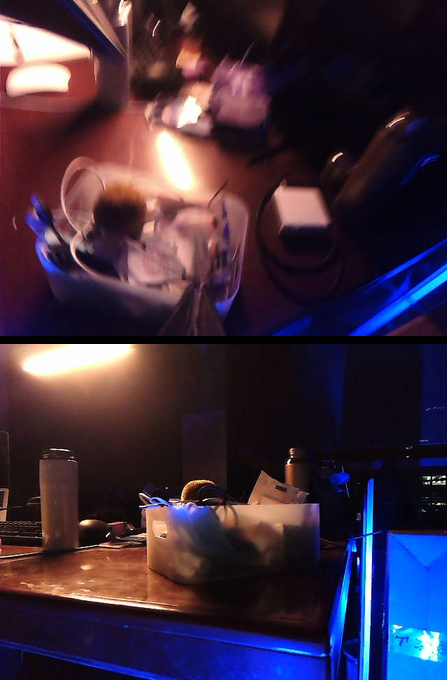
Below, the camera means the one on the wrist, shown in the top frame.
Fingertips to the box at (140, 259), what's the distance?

Something like 292 millimetres.

